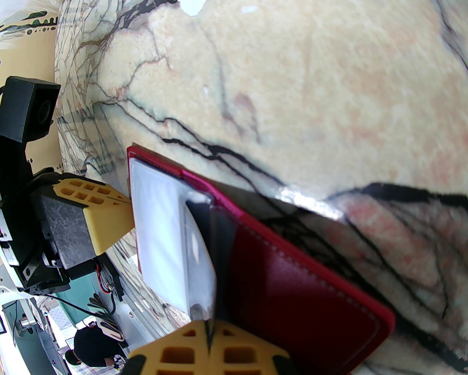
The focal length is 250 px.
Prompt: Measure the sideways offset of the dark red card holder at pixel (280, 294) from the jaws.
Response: Roughly 21 mm to the right for the dark red card holder at pixel (280, 294).

